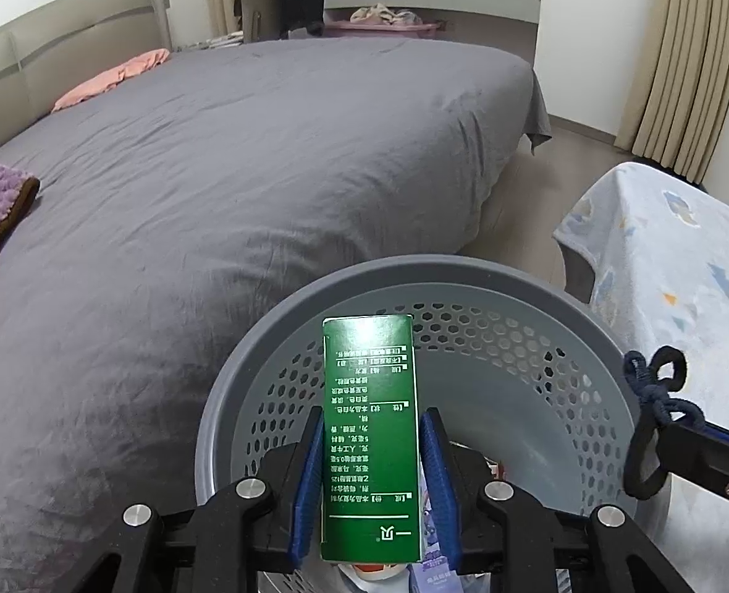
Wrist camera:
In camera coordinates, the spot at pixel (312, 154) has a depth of 38.9 centimeters.
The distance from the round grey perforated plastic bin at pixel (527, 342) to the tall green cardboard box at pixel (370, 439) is 20.5 centimeters.
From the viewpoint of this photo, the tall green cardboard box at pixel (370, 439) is 10.6 centimeters away.
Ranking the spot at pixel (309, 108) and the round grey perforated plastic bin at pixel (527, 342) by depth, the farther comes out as the spot at pixel (309, 108).
